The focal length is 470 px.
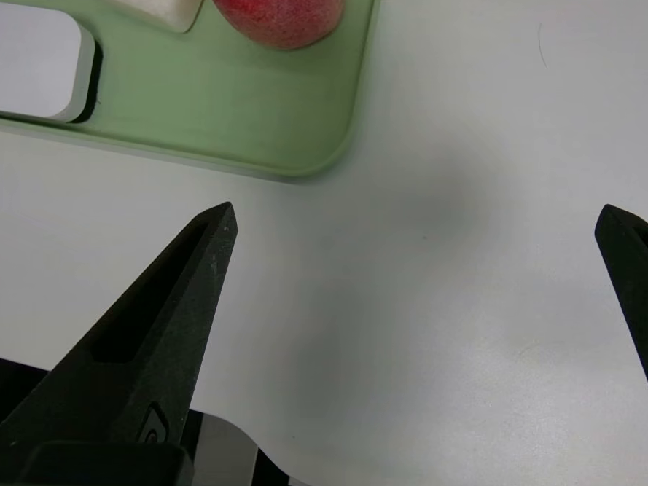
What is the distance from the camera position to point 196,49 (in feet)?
0.94

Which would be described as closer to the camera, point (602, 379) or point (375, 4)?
point (602, 379)

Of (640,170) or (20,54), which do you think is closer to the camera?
(640,170)

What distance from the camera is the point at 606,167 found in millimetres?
231

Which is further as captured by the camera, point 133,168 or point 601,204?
point 133,168

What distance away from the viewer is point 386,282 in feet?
0.84

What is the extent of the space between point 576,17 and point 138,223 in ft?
0.89

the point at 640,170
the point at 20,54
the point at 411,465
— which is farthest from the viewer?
the point at 20,54

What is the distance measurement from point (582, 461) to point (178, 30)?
32.3cm

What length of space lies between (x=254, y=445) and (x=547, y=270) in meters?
0.19

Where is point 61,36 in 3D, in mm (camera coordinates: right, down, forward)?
(-144, -114, 276)

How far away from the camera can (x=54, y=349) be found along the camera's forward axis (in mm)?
306

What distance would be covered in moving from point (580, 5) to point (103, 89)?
27.7cm

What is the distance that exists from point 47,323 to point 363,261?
0.20 metres

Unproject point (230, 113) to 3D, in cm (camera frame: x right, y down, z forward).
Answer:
(-5.3, -7.5, 27.9)

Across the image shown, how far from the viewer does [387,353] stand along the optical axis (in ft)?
0.84

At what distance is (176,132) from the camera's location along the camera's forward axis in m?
0.29

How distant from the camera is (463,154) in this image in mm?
249

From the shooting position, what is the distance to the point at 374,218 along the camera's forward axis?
0.26 meters

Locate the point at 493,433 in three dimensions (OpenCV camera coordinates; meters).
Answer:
(0.090, 0.101, 0.241)

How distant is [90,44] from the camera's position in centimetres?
28.4

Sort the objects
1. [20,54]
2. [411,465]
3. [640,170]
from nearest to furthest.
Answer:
1. [640,170]
2. [411,465]
3. [20,54]

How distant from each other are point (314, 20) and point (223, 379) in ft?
0.66
